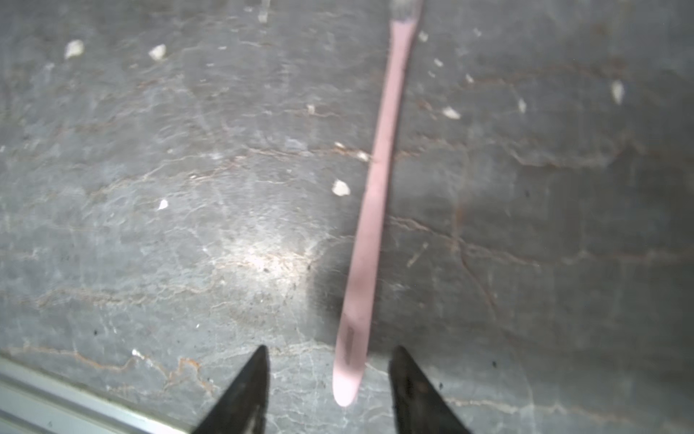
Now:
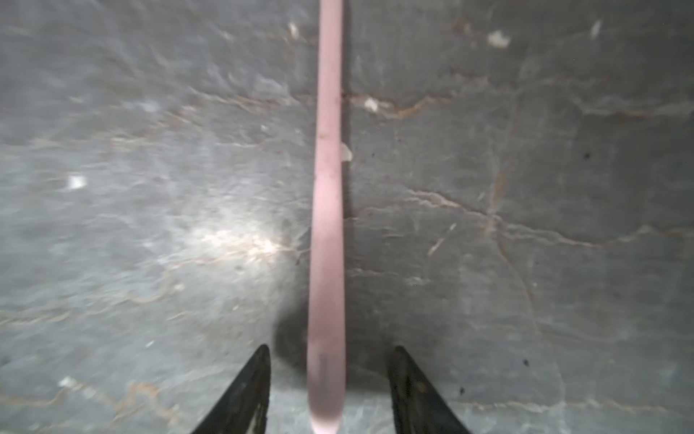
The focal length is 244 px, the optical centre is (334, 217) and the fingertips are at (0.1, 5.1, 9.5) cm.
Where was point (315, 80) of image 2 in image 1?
[324, 140]
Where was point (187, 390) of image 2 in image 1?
[221, 366]
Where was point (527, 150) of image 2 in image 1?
[480, 190]
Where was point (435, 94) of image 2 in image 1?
[408, 149]
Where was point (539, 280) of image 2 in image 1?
[499, 292]
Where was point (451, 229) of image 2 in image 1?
[424, 247]
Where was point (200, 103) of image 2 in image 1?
[248, 154]
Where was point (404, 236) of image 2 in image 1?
[388, 251]
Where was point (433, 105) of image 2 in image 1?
[406, 157]
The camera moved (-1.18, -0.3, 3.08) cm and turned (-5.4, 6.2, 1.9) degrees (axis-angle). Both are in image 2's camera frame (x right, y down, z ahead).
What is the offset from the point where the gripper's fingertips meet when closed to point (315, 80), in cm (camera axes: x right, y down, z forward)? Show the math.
Same point in image 1: (324, 140)
Lens distortion: small
With the camera's turn undone = (324, 140) rotated by (5.4, -6.2, -1.9) degrees = (293, 114)
Shift in y = 114 − 80 = 34 px
Pixels from centre = 114 − 217 = -103 px
Depth = (focal length × move down − pixels from centre × move ahead) ÷ shift = (244 × (-0.3) − (-103) × 3.08) ÷ 34 = (-73.2 − (-317.24)) ÷ 34 = 244.04 ÷ 34 = 7.2 cm
Right of the camera ≈ -0.6 cm
Down from the camera ≈ -3.8 cm
From the fingertips = (right, down, depth) − fingertips = (-0.6, -3.8, 7.2) − (0.1, 5.1, 9.5) = (-0.7, -8.9, -2.3) cm
Between the fingers? no
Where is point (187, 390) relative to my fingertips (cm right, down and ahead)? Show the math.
Same point in image 1: (221, 366)
Lens distortion: small
With the camera's turn undone = (221, 366) rotated by (5.4, -6.2, -1.9) degrees = (199, 347)
Shift in y = 347 − 390 = -43 px
Pixels from centre = 347 − 217 = 130 px
Depth = (focal length × move down − pixels from centre × move ahead) ÷ shift = (244 × (-0.3) − 130 × 3.08) ÷ (-43) = (-73.2 − 400.4) ÷ (-43) = -473.6 ÷ (-43) = 11.0 cm
Right of the camera ≈ -6.6 cm
Down from the camera ≈ 7.3 cm
From the fingertips = (right, down, depth) − fingertips = (-6.6, 7.3, 11.0) − (0.1, 5.1, 9.5) = (-6.7, 2.2, 1.5) cm
Between the fingers? no
